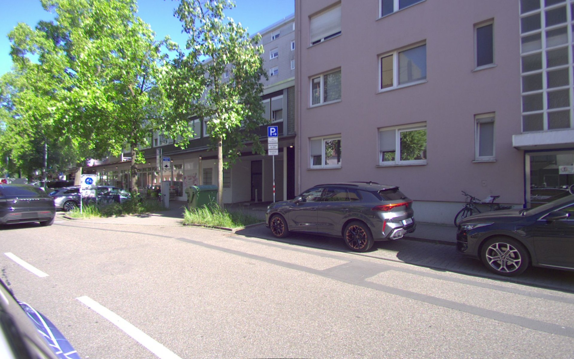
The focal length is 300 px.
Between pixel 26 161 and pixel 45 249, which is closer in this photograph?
pixel 45 249

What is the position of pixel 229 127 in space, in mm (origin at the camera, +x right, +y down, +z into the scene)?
(-2022, -1867, 11310)

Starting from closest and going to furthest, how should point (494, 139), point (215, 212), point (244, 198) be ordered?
point (494, 139), point (215, 212), point (244, 198)

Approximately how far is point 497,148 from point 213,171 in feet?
58.7

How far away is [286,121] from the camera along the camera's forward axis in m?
17.4

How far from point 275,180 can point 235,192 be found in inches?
126

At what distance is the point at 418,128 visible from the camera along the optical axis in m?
10.5

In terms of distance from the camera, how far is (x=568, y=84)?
7.78 metres

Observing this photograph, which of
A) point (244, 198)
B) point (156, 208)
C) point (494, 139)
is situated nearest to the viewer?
point (494, 139)

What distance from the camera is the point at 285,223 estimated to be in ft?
28.4

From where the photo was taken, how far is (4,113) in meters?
41.6

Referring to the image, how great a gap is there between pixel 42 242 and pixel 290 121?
12.5 m

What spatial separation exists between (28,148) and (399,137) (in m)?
48.5

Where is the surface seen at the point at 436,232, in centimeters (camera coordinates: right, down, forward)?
(441, 150, 857)

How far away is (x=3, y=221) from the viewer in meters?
9.78

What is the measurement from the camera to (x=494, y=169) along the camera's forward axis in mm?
8806

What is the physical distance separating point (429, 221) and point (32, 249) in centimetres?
1138

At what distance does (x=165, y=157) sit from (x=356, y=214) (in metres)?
19.8

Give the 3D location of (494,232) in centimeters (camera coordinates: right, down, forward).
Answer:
(375, 92, 526)

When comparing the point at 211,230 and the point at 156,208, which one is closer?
the point at 211,230

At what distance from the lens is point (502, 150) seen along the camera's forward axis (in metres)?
8.66

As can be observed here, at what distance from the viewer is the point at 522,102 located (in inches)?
329

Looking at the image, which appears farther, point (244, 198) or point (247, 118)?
point (244, 198)
